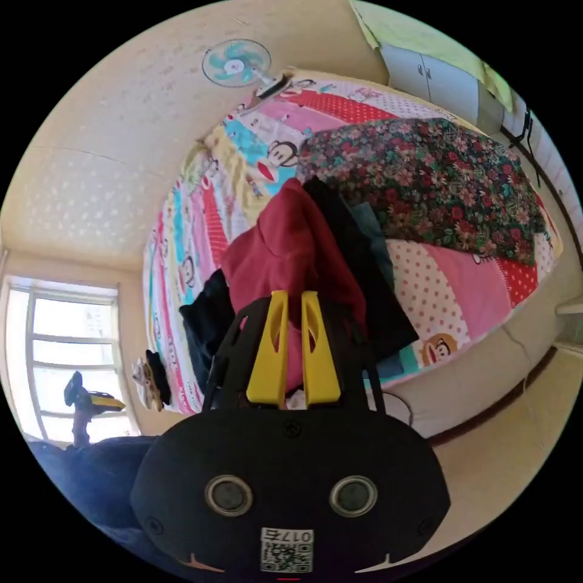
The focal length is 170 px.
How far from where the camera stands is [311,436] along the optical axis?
1.66 inches
